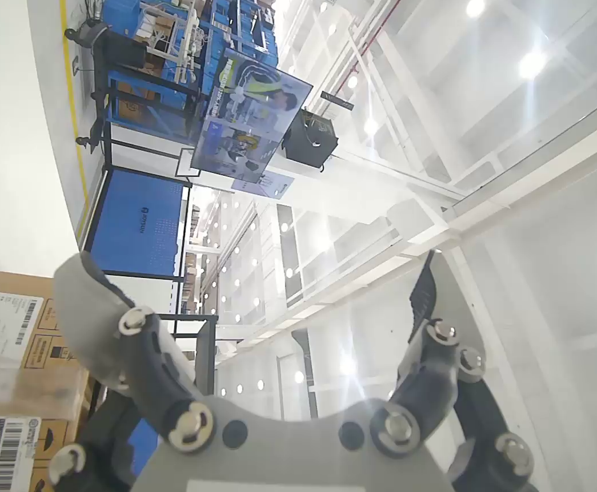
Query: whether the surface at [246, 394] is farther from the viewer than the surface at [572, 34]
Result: Yes.
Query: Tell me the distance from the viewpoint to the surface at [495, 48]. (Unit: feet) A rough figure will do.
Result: The surface at [495, 48] lies at roughly 9 feet from the camera.
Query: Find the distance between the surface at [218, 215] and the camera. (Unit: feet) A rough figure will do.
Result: Relative to the camera, the surface at [218, 215] sits at a depth of 21 feet.
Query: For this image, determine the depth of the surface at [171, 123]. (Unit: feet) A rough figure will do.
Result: From the look of it, the surface at [171, 123] is 10 feet from the camera.
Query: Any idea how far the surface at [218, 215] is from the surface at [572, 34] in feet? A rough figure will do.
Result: Measured in 3D, the distance from the surface at [218, 215] to the surface at [572, 34] is 21 feet.
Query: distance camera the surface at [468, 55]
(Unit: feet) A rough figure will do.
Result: From where the picture was taken, the surface at [468, 55] is about 10 feet away.
